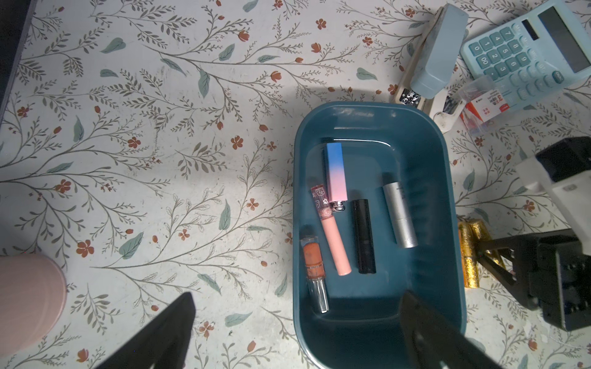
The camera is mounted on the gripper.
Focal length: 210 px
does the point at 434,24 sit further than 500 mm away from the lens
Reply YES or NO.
NO
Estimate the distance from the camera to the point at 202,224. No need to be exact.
253 mm
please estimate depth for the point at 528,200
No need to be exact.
290 mm
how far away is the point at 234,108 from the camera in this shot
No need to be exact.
280 mm
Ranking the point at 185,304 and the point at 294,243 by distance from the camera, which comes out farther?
the point at 294,243
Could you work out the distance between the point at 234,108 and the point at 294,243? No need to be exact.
190 mm
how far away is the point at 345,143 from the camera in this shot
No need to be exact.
278 mm
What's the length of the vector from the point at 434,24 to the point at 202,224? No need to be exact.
402 mm
